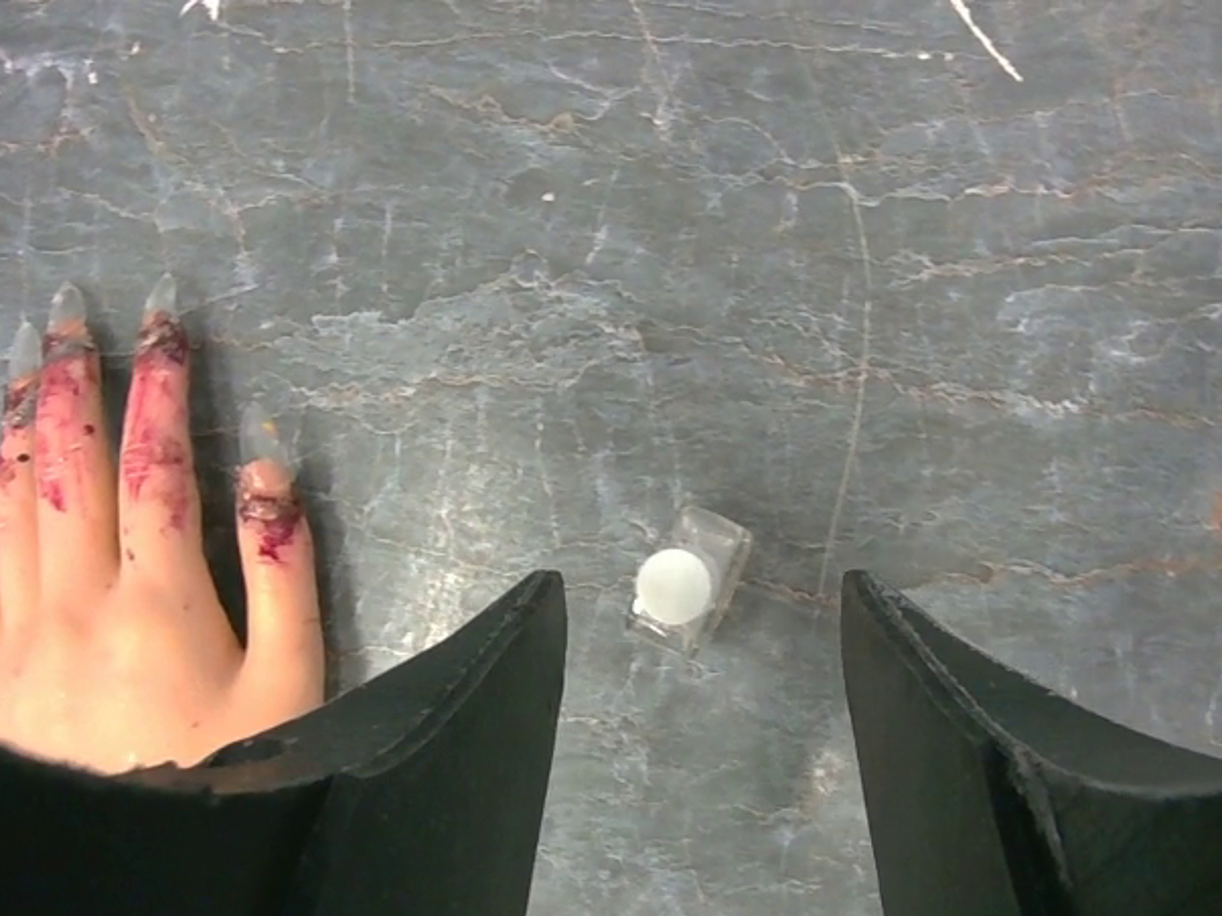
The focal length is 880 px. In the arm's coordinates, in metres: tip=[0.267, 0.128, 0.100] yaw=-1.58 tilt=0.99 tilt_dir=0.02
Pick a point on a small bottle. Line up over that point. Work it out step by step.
Small bottle: pixel (688, 576)
Where the gripper would land: (710, 586)
Gap right in the image ≈ -0.005 m
Gap up in the image ≈ 0.002 m
Image right, in the arm's axes = (cos(yaw), sin(yaw)) = (cos(-1.58), sin(-1.58)) = (-0.009, -1.000)
Image up, in the arm's axes = (-sin(yaw), cos(yaw)) = (1.000, -0.009)
Move = gap right × image right + gap up × image up = -0.005 × (-0.009, -1.000) + 0.002 × (1.000, -0.009) = (0.002, 0.005) m
Goal = tip + move = (0.267, 0.128) + (0.002, 0.005) = (0.269, 0.133) m
Length of the move = √(0.002² + 0.005²) = 0.005 m
Lined up before the move (within 0.02 m)? 0.005 < 0.02, so yes
